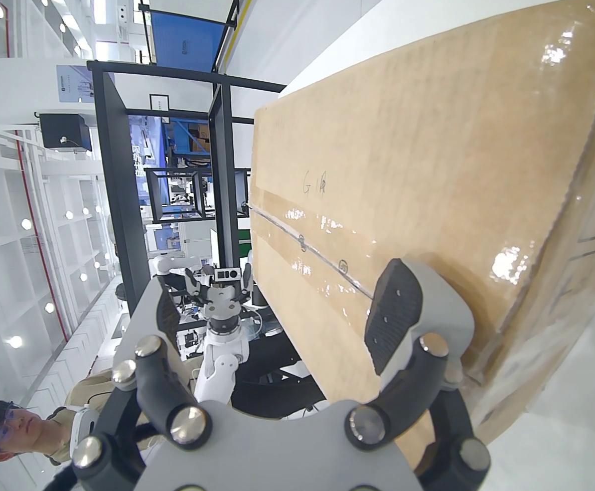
Camera distance of the surface at [318, 168]?
Answer:
about 173 mm
Camera distance of the surface at [438, 344]?
Answer:
about 68 mm
Camera distance of the box at [402, 151]?
Answer:
about 108 mm
Camera distance of the surface at [59, 163]?
Answer:
about 3758 mm
Camera distance of the surface at [378, 232]?
Answer:
about 124 mm
Camera distance of the surface at [308, 123]?
Answer:
about 182 mm
Estimate the true distance between the box at [402, 151] and the surface at [378, 232].
Answer:
about 40 mm
Compute the depth of the surface at [389, 105] in camera coordinates.
Answer:
about 110 mm
